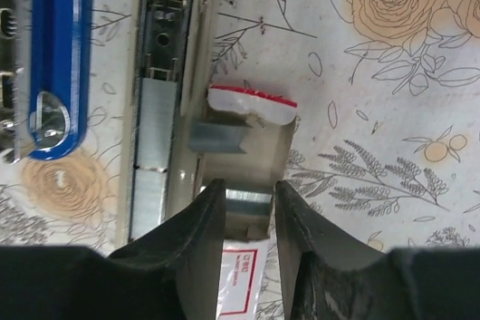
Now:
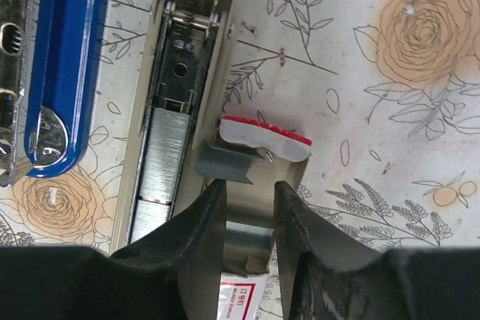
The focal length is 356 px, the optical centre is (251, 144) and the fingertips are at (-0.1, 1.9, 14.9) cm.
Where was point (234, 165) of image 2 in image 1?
[226, 139]
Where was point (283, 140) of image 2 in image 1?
[269, 105]
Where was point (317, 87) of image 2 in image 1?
[299, 52]
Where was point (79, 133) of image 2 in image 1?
[78, 116]
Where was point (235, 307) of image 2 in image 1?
[240, 274]
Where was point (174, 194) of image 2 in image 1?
[168, 160]
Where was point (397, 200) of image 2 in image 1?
[389, 159]
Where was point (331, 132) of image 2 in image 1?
[316, 96]
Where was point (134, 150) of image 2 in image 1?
[128, 122]
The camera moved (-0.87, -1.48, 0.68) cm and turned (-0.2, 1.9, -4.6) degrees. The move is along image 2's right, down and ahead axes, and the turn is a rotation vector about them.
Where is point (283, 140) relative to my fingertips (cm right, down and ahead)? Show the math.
In image 1: (269, 105)
Lens distortion: small
Corrected for the turn = (269, 105) rotated by (0.2, -1.9, 4.6) degrees = (260, 105)
Shift in y = 105 - 140 = -35 px
Pixels from centre = 105 - 144 = -39 px
Depth = (focal length · move down - pixels from centre · move ahead) / shift = (356 · (-1.48) - (-39) · 0.68) / (-35) = (-526.88 - (-26.52)) / (-35) = -500.36 / (-35) = 14.3 cm
Right of the camera = (x - centre x) · depth / focal length = (283 - 251) · 14.3 / 356 = 1.3 cm
Down from the camera = (y - centre y) · depth / focal length = (140 - 144) · 14.3 / 356 = -0.2 cm
From the fingertips = (right, down, depth) - fingertips = (1.3, -0.2, 14.3) - (-0.1, 1.9, 14.9) = (1.4, -2.1, -0.6) cm
If I closed now, would that point be between the fingertips? maybe
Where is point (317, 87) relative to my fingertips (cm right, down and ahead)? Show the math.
In image 1: (299, 52)
Lens distortion: small
Corrected for the turn = (299, 52) rotated by (0.2, -1.9, 4.6) degrees = (294, 55)
Shift in y = 55 - 87 = -32 px
Pixels from centre = 55 - 144 = -89 px
Depth = (focal length · move down - pixels from centre · move ahead) / shift = (356 · (-1.48) - (-89) · 0.68) / (-32) = (-526.88 - (-60.52)) / (-32) = -466.36 / (-32) = 14.6 cm
Right of the camera = (x - centre x) · depth / focal length = (317 - 251) · 14.6 / 356 = 2.7 cm
Down from the camera = (y - centre y) · depth / focal length = (87 - 144) · 14.6 / 356 = -2.3 cm
From the fingertips = (right, down, depth) - fingertips = (2.7, -2.3, 14.6) - (-0.1, 1.9, 14.9) = (2.8, -4.2, -0.3) cm
If I closed now, would that point be between the fingertips? no
